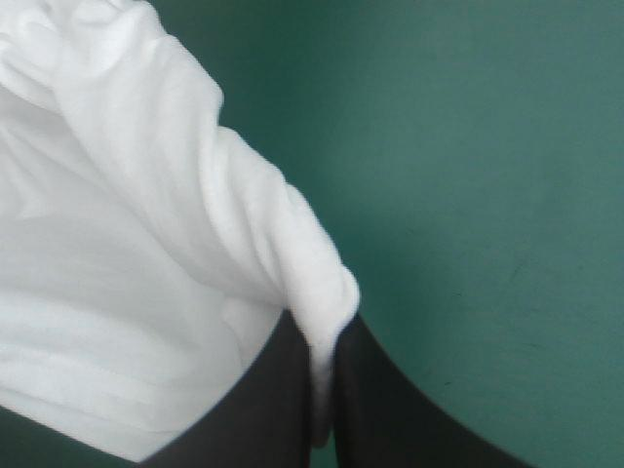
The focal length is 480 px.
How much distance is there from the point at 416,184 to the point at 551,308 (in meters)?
0.109

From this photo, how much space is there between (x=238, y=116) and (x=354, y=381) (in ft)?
0.856

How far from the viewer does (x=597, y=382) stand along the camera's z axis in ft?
0.948

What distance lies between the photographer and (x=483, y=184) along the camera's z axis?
0.298 m

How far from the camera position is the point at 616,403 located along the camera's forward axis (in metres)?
0.287

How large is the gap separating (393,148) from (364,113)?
2.9 cm

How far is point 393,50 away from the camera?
12.01 inches

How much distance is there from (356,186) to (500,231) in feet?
0.303

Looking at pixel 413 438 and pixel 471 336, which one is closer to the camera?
pixel 413 438

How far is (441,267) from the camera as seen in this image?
0.301 metres

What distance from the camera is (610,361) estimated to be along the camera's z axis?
0.945 ft

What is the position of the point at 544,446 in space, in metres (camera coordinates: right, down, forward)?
(0.141, 0.141, 0.292)

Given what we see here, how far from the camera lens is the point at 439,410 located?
2.90 inches

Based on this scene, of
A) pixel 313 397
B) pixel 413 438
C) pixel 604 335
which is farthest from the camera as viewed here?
pixel 604 335

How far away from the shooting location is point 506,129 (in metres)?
0.296

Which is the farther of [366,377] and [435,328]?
[435,328]

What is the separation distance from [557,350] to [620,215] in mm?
88

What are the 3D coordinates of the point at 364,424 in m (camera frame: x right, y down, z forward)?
(0.008, 0.031, 0.070)

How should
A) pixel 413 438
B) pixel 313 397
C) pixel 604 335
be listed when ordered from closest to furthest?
pixel 413 438, pixel 313 397, pixel 604 335

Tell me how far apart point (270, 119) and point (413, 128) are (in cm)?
9.3

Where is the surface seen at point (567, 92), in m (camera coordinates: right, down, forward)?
(0.154, -0.072, 0.291)

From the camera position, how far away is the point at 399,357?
11.97 inches

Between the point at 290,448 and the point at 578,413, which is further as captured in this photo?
the point at 578,413
